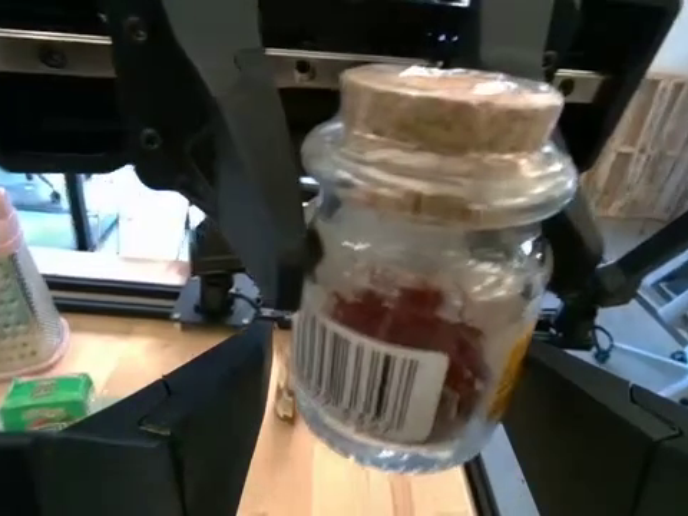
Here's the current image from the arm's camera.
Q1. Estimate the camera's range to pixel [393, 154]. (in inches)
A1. 2 in

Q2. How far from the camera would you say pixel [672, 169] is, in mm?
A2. 3412 mm

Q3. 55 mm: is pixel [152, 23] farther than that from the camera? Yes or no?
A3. Yes

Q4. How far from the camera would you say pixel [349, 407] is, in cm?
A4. 7 cm

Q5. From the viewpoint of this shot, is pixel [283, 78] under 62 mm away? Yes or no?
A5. No

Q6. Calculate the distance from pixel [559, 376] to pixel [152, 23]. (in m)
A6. 0.11 m

